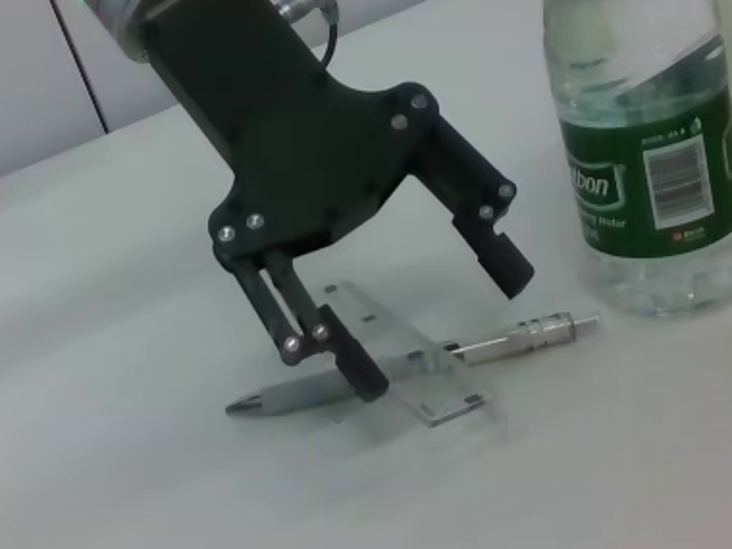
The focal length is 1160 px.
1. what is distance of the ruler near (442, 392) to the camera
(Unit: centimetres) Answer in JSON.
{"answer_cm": 42.2}
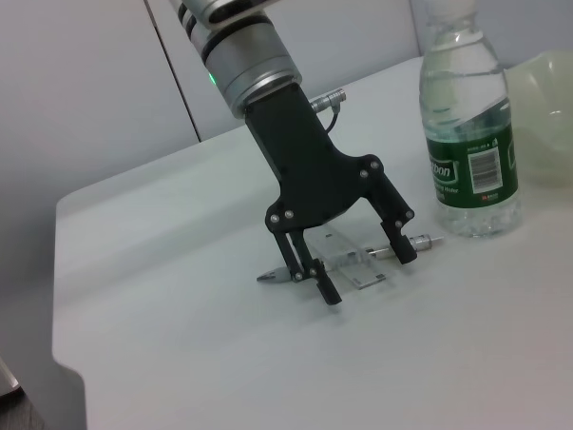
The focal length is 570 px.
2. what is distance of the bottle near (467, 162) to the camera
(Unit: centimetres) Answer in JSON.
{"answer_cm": 40.4}
